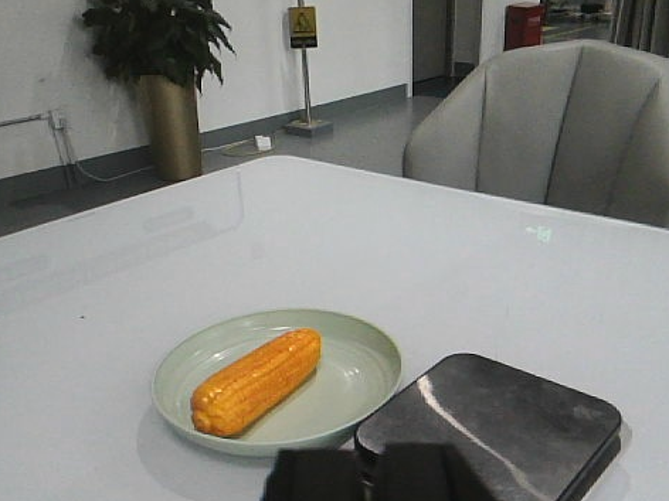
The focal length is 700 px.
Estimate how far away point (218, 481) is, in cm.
47.8
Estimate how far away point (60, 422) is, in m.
0.547
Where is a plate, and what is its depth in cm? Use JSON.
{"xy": [357, 375], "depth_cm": 57.3}
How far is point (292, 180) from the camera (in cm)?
110.3
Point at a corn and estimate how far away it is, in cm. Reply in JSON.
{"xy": [240, 392], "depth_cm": 50.0}
